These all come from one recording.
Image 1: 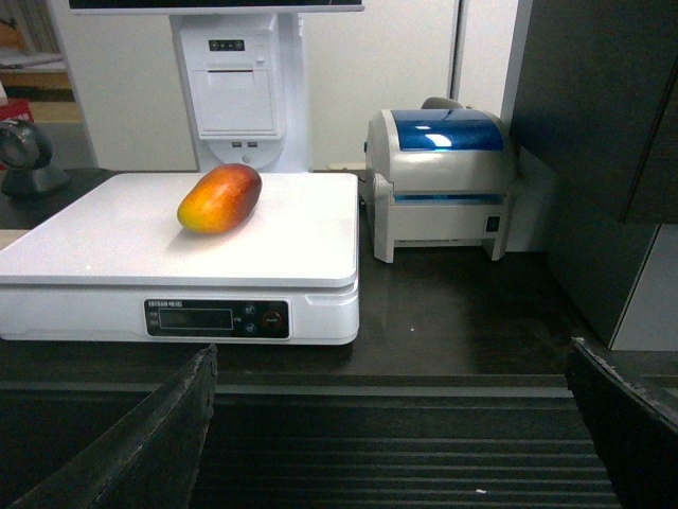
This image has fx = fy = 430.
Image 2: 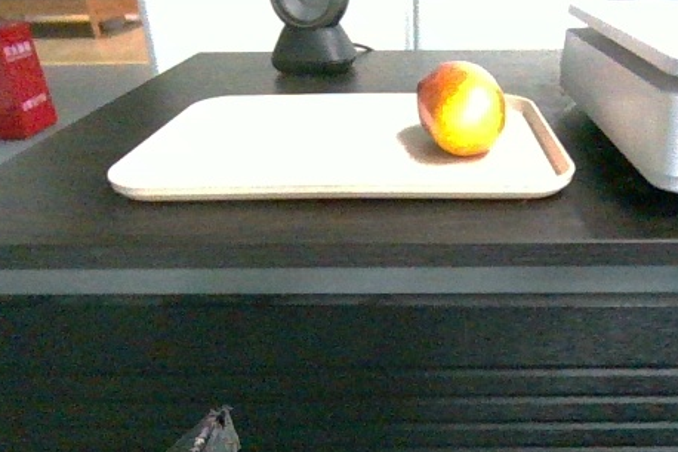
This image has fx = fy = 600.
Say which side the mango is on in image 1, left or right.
left
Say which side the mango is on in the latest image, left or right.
right
